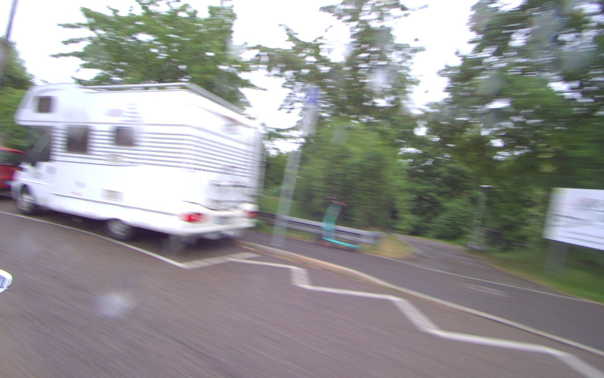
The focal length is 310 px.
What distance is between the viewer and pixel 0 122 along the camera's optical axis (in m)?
11.9

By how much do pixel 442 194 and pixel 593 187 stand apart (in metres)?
19.1

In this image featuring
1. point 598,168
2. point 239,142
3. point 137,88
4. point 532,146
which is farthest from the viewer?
point 532,146

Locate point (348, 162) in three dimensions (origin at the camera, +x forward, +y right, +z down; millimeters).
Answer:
(9220, 1338, -1012)

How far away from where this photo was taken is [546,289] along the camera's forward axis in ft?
21.6

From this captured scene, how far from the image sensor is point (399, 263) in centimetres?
715

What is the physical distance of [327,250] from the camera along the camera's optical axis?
7474 mm

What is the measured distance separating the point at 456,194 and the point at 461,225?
4319mm

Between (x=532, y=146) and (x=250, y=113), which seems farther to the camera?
(x=532, y=146)

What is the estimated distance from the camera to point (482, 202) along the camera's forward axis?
25993 mm

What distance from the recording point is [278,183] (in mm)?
15999

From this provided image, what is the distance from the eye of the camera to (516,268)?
9.21 meters

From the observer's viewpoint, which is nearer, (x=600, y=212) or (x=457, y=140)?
(x=600, y=212)

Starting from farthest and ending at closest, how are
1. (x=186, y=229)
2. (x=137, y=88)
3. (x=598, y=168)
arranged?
(x=598, y=168)
(x=137, y=88)
(x=186, y=229)

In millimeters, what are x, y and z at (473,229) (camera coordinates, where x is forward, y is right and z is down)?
(22033, 12109, 2182)

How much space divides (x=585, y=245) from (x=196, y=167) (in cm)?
858

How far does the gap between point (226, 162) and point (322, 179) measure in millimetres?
3443

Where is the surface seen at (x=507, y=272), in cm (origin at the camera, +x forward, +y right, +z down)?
(859, 564, 201)

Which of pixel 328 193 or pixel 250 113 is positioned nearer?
pixel 250 113

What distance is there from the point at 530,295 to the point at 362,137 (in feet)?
21.2

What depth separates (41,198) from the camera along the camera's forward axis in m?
7.05

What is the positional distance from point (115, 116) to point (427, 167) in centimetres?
2833

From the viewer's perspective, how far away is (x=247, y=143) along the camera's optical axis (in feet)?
22.8
